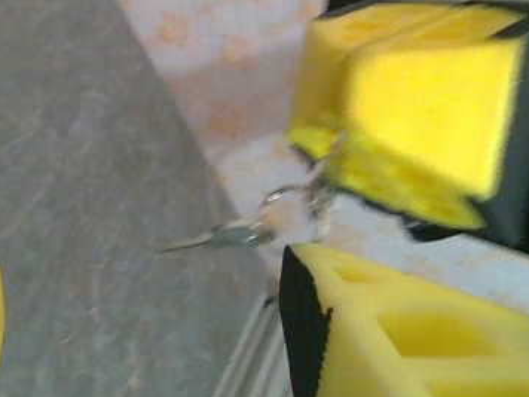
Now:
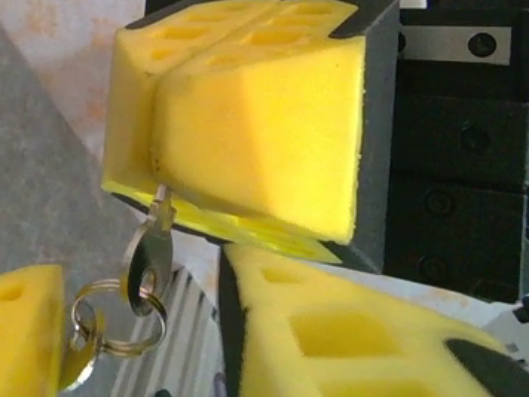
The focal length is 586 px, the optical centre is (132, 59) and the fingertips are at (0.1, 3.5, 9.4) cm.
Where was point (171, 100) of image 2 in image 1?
[356, 70]
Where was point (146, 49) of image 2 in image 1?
[337, 33]
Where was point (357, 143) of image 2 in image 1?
[505, 124]
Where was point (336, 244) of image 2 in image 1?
[477, 202]
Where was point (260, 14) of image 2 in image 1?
[433, 15]
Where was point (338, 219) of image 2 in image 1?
[480, 179]
